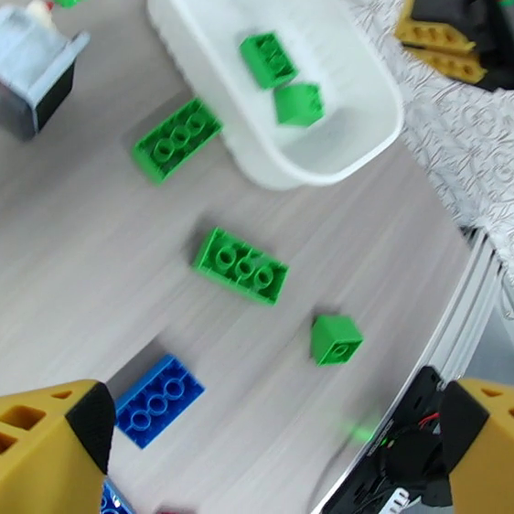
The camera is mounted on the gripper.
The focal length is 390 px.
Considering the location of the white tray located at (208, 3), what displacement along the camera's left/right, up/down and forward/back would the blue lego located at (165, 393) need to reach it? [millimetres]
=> right by 9, up by 316 and forward by 94
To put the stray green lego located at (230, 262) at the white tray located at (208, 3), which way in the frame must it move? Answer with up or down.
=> up
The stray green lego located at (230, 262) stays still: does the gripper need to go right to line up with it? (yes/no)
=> no
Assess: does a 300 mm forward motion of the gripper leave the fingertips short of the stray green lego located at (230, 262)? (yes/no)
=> no
